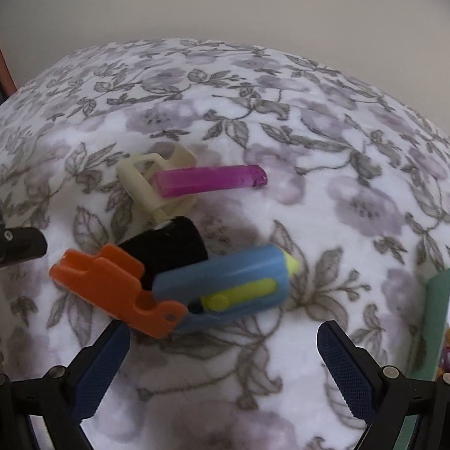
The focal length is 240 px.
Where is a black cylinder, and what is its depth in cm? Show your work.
Pixel: (174, 246)
Edge pixels: (142, 263), (199, 232)
Span in pixels = √((199 − 142)² + (263 − 232)²) = 65 px
Real span ≈ 3.4 cm
Distance from the camera = focal length × real span ÷ span in pixels = 240 × 3.4 ÷ 65 = 12.6 cm
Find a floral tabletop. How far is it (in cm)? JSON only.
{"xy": [352, 197], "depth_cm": 16.9}
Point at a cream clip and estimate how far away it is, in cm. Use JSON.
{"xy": [143, 186], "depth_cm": 13.8}
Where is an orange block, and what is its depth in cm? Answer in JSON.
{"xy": [118, 290], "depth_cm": 10.2}
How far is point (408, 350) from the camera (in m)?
0.122
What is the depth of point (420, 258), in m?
0.148
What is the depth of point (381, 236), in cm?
15.6
